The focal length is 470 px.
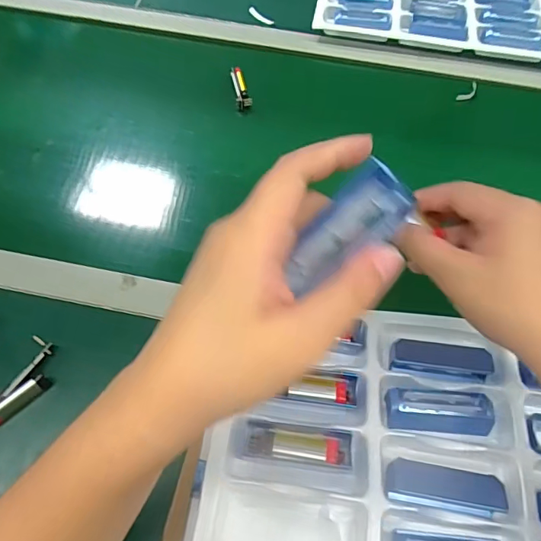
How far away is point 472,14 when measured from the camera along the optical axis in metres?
0.711

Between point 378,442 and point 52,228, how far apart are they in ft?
4.463

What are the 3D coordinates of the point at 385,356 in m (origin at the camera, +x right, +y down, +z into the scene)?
(0.099, 0.075, 0.404)

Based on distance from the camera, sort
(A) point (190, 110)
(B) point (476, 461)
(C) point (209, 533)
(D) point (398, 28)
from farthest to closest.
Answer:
1. (A) point (190, 110)
2. (D) point (398, 28)
3. (B) point (476, 461)
4. (C) point (209, 533)

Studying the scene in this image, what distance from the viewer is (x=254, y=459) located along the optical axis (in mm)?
339

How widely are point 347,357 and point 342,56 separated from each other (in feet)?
1.692

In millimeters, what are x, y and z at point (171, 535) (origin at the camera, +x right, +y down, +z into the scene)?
(-76, 202, 357)

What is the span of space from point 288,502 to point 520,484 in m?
0.168

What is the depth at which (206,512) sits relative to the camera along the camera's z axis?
31.8 centimetres

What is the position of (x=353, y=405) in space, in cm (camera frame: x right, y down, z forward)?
(6.5, 10.6, 36.7)

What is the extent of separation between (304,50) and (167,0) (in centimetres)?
23.9

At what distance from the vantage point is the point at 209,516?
0.318 meters

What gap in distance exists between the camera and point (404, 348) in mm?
407

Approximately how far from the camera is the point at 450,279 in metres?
0.292

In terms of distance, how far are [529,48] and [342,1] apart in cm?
28.2

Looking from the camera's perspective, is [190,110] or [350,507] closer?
[350,507]

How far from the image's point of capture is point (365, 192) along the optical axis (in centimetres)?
22.0

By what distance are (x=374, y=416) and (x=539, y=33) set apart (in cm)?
63.4

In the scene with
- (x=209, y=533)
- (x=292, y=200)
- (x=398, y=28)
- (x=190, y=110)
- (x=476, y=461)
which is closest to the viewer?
(x=292, y=200)

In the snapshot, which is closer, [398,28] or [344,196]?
[344,196]

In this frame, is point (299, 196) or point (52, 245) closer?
point (299, 196)

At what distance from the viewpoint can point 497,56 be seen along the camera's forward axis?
2.261 feet

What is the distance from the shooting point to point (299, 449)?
1.128 feet
